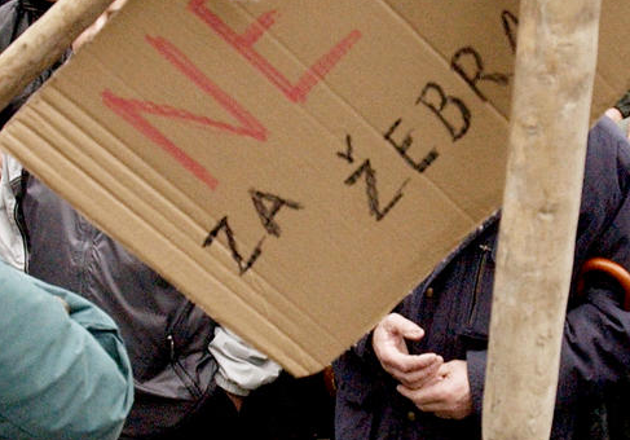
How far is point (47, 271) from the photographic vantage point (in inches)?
114

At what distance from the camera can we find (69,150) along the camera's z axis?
4.11 ft

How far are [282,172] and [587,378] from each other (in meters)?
1.51

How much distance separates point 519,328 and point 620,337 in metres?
1.60

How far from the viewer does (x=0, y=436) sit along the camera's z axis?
1.41m

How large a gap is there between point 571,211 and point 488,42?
0.25 m

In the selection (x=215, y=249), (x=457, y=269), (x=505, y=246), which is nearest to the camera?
(x=505, y=246)

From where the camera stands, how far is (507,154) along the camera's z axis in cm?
119

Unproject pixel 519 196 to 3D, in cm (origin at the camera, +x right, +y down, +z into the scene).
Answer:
(19, -2, 110)

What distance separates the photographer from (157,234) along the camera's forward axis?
4.23 feet

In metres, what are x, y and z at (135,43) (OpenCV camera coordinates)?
(-0.20, -0.19, 1.24)

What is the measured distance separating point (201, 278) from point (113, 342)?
439 mm

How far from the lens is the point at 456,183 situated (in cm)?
133

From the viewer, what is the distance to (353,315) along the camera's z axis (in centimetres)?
135

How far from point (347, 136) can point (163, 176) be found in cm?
21

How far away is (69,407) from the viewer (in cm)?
146

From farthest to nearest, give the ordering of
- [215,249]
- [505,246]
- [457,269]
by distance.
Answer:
[457,269] → [215,249] → [505,246]

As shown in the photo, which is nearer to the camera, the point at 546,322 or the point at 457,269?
the point at 546,322

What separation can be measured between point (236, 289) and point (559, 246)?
39 cm

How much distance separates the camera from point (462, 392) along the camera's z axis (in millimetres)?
2520

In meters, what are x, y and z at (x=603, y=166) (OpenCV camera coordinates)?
(0.61, -0.12, 2.51)

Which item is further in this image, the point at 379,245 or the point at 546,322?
the point at 379,245

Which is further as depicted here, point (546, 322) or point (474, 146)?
point (474, 146)
